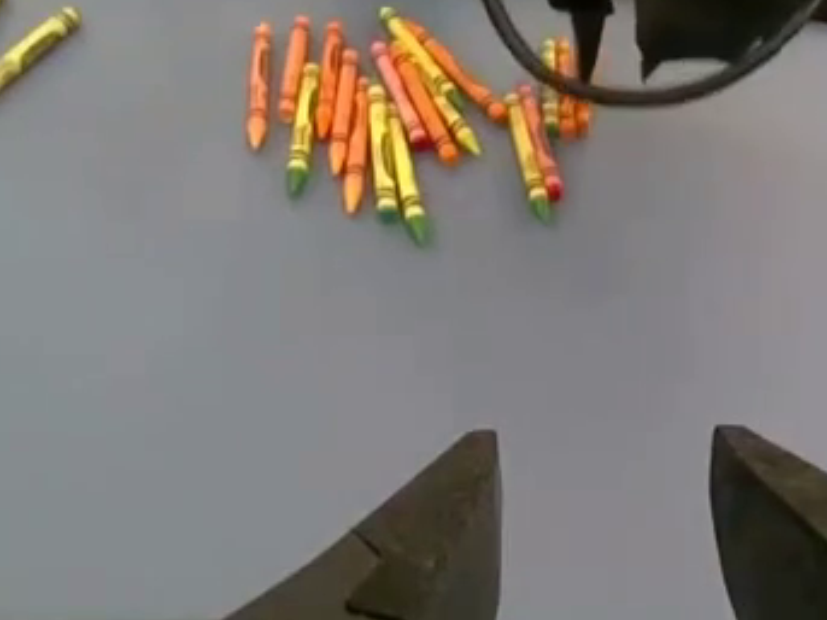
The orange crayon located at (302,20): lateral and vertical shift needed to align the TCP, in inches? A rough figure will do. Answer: 5 in left and 3 in up.
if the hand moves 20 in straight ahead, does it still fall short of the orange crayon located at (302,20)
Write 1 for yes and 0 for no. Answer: 0
